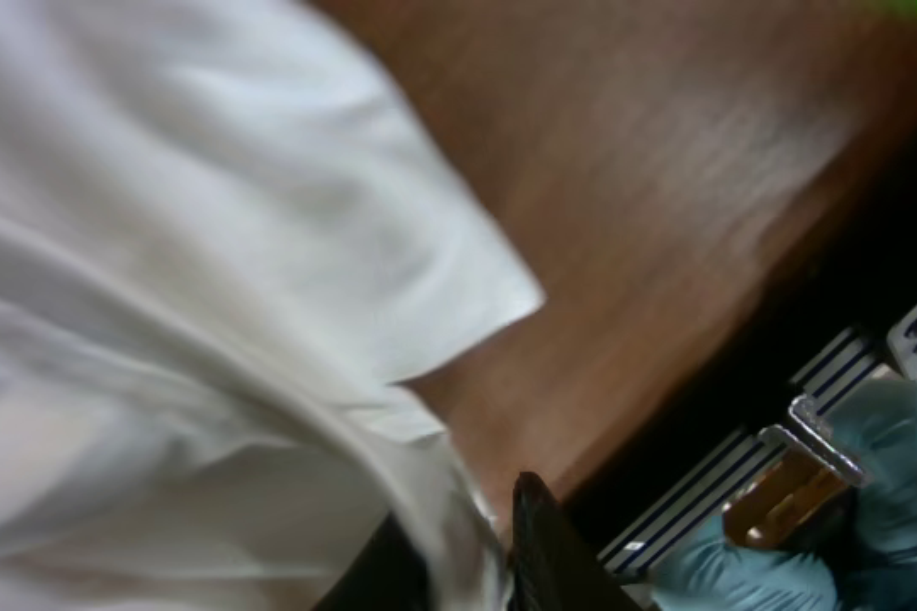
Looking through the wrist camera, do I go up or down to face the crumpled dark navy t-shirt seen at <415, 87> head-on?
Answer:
Can't see any crumpled dark navy t-shirt
